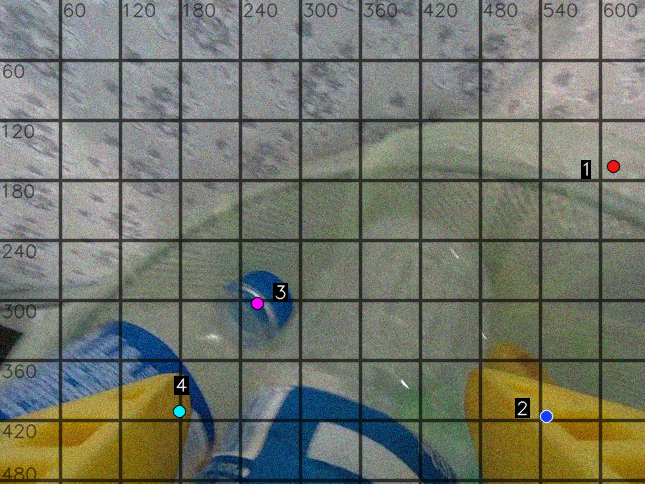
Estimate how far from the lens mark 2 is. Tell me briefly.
Maybe 0.067 m.

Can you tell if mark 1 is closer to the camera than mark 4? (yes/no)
no

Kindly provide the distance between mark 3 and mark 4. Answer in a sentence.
It's about 0.094 m.

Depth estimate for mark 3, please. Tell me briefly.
Around 0.182 m.

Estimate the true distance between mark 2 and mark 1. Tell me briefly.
About 0.105 m apart.

